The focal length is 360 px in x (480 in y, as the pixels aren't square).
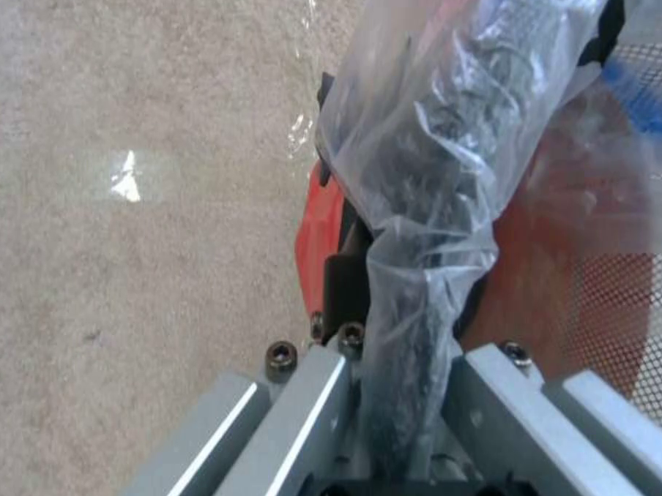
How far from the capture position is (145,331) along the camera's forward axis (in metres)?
0.381

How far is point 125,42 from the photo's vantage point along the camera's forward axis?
1.293ft

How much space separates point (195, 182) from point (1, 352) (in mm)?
220

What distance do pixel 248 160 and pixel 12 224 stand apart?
0.236 meters

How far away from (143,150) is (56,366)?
0.188 metres

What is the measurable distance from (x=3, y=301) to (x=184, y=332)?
0.167 meters

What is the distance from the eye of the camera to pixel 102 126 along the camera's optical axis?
1.260 ft

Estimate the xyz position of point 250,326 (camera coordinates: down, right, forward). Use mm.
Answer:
(67, -91, 412)

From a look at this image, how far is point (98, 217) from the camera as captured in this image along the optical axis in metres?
0.379

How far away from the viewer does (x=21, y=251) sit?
35.9 centimetres

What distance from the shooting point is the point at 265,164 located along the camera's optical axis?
0.430 metres

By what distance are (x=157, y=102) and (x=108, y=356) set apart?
0.693ft

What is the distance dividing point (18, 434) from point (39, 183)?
7.42 inches

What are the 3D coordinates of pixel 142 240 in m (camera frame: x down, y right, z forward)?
(-0.007, -0.203, 0.388)

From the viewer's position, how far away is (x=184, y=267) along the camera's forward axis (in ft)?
1.304

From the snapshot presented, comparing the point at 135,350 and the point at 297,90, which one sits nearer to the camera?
the point at 135,350

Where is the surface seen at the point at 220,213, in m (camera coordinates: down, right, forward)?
(-0.030, -0.126, 0.412)

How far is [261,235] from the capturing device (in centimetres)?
42.3

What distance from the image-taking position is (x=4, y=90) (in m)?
0.359
